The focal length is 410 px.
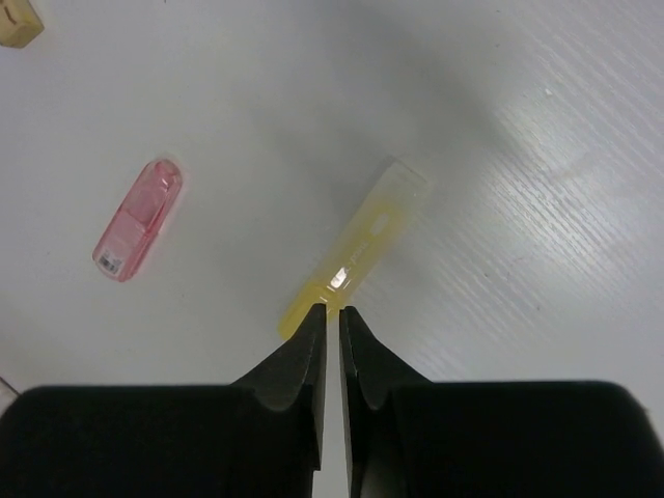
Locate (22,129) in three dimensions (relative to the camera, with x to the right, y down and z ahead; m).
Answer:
(-0.194, -0.076, 0.246)

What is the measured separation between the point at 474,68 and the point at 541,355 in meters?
0.14

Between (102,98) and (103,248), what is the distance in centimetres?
8.8

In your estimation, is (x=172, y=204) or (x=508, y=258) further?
(x=172, y=204)

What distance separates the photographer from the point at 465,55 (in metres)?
0.17

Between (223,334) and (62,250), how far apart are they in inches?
4.90

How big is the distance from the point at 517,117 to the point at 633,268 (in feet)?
0.29

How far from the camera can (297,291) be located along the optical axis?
23.3 cm

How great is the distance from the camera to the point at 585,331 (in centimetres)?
20.1

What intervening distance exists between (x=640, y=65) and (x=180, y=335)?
280 millimetres

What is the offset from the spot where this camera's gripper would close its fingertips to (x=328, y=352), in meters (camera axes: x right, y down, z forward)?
(0.000, 0.002, -0.052)

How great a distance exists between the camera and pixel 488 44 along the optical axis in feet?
0.56

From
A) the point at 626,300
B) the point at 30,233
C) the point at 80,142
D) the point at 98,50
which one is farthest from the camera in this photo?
the point at 30,233

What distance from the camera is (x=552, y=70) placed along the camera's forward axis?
16.9 cm

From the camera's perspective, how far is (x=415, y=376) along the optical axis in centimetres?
8.9

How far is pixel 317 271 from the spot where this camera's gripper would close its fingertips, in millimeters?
73

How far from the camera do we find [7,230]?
277 mm

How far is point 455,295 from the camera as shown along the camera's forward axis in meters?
0.21

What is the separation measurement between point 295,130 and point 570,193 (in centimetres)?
13.3

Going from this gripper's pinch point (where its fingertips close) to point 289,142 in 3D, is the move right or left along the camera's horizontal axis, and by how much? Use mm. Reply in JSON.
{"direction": "left", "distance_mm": 22}

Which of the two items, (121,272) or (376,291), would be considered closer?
(376,291)

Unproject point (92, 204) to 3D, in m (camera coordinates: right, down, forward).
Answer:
(-0.153, -0.031, 0.251)

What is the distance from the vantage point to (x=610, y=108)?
0.552 ft

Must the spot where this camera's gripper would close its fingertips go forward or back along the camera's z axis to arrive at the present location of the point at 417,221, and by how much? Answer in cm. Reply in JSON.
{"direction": "forward", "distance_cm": 5.5}

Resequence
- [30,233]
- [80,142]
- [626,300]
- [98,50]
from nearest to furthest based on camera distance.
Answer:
1. [626,300]
2. [98,50]
3. [80,142]
4. [30,233]

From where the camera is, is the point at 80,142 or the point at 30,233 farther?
the point at 30,233

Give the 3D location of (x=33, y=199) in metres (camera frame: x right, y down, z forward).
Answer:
(-0.199, -0.035, 0.262)
